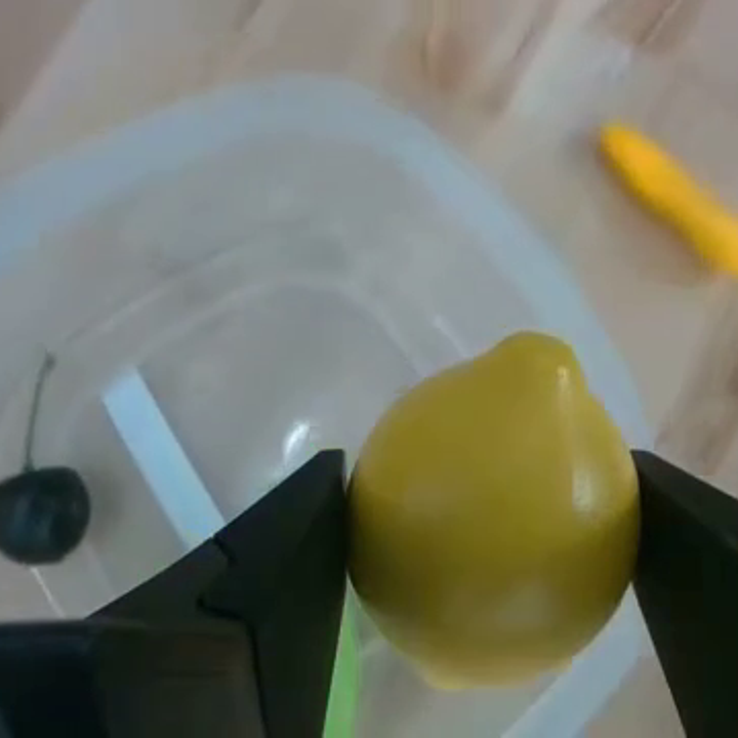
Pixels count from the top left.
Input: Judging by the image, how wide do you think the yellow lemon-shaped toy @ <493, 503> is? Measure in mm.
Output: 44 millimetres
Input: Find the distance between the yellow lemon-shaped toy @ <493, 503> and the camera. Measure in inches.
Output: 3.5 inches
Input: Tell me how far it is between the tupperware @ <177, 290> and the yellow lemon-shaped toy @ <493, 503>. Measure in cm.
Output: 13.9 centimetres
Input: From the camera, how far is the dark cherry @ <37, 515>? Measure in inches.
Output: 6.6 inches
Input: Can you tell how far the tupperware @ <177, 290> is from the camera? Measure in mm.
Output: 194 millimetres
